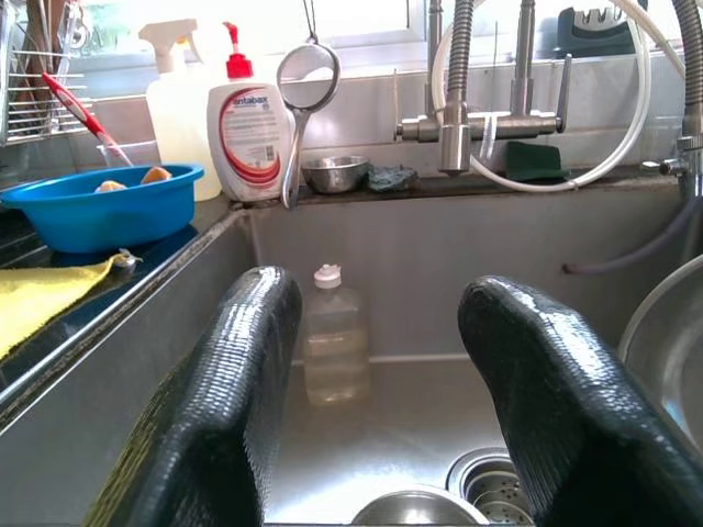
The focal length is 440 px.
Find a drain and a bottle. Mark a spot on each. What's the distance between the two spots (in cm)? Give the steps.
Drain: at (484, 478), depth ≈ 41.9 cm
Bottle: at (335, 354), depth ≈ 50.9 cm
Gap across the image ≈ 17.8 cm
Depth gap = 50.9 − 41.9 = 9.0 cm
Total distance = √(gap across the image² + depth gap²) = √(17.8² + 9.0²) = 19.9 cm
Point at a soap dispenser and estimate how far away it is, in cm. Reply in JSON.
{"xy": [177, 98], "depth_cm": 50.1}
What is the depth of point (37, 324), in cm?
25.2
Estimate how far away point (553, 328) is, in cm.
6.9
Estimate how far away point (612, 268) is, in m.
0.522
